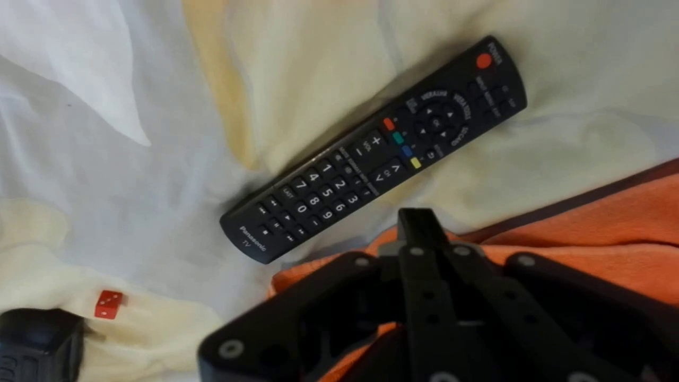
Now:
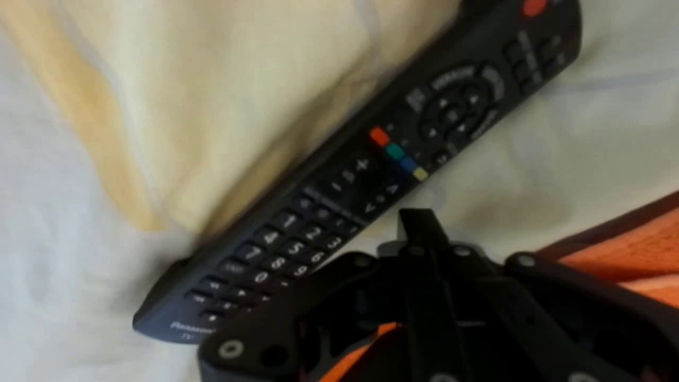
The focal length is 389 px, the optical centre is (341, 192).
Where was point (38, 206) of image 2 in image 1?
[187, 146]
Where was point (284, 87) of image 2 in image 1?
[343, 96]
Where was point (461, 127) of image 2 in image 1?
[443, 134]
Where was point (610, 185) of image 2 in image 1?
[541, 184]
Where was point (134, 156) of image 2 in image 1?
[249, 125]
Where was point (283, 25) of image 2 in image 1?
[348, 61]
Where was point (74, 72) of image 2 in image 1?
[228, 73]
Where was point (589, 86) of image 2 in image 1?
[529, 118]
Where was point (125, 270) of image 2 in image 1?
[227, 194]
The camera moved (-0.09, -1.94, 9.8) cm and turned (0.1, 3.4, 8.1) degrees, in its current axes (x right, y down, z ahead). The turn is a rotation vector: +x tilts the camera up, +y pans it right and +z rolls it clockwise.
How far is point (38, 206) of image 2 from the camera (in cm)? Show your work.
Match in image 1: (187, 146)
Lens distortion: small
With the camera's turn undone = (187, 146) rotated by (-0.1, -3.4, -8.1) degrees = (155, 170)
Parallax in x = 155 - 38 = 117 px
Pixels from centre = 155 - 341 = -186 px
Depth = (focal length × move right - pixels from centre × move ahead) / parallax = (389 × (-0.09) - (-186) × 9.8) / 117 = (-35.01 - (-1822.8)) / 117 = 1787.79 / 117 = 15.3 cm
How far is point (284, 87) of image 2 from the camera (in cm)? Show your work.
Match in image 1: (343, 96)
Lens distortion: small
With the camera's turn undone = (343, 96) rotated by (-0.1, -3.4, -8.1) degrees = (306, 99)
Parallax in x = 306 - 284 = 22 px
Pixels from centre = 306 - 341 = -35 px
Depth = (focal length × move right - pixels from centre × move ahead) / parallax = (389 × (-0.09) - (-35) × 9.8) / 22 = (-35.01 - (-343)) / 22 = 307.99 / 22 = 14.0 cm
